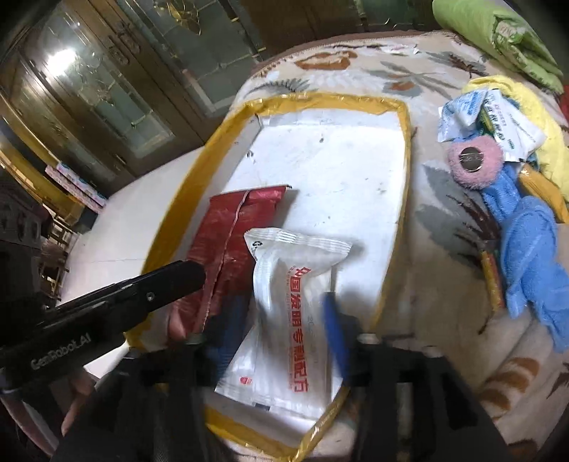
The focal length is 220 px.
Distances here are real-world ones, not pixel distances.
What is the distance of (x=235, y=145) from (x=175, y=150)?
54.90 inches

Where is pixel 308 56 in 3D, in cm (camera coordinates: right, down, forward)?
(6.0, -42.0, 36.5)

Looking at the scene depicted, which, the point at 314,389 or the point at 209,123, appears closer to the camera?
the point at 314,389

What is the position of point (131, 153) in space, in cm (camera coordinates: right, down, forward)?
(-118.9, -69.3, 134.2)

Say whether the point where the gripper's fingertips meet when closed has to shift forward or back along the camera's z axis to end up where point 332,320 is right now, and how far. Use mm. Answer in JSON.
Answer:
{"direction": "back", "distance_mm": 32}

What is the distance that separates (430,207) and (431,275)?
57 millimetres

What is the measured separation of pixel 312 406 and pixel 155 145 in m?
1.69

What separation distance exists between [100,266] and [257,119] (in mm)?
1720

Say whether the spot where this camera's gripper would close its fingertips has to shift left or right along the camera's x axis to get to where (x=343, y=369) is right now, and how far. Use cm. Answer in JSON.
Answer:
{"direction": "right", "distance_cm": 2.3}

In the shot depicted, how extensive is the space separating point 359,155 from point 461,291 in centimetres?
14.8

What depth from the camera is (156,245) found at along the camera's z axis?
0.18 meters

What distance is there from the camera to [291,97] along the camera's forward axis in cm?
20.6

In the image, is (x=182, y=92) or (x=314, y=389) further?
(x=182, y=92)

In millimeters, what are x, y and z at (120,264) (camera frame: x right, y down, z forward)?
(-1019, 150, 1105)

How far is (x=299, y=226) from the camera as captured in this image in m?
0.18

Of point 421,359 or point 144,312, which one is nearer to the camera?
point 421,359

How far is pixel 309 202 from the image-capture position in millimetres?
187

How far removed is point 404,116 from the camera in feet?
0.48

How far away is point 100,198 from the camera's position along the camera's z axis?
173.4 cm

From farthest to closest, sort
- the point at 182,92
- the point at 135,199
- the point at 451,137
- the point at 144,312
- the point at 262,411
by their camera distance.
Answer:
the point at 135,199, the point at 182,92, the point at 451,137, the point at 262,411, the point at 144,312

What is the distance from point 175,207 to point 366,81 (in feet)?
1.01

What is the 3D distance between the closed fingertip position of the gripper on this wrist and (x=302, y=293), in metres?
0.01

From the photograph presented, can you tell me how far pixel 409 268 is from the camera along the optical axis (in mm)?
133

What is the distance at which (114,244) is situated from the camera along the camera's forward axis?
4.144 ft

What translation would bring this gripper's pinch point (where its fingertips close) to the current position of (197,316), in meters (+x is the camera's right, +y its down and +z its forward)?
(-0.066, 0.021, 0.024)

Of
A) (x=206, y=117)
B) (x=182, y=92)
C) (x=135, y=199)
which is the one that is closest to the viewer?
(x=182, y=92)

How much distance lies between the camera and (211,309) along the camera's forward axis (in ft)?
0.49
